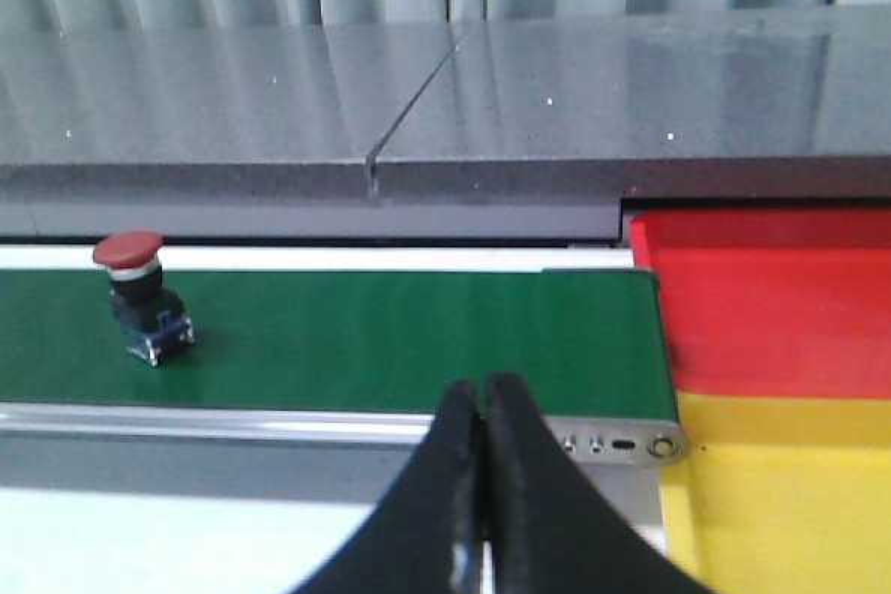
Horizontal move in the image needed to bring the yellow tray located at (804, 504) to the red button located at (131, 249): left.
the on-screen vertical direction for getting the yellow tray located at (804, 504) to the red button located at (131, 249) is up
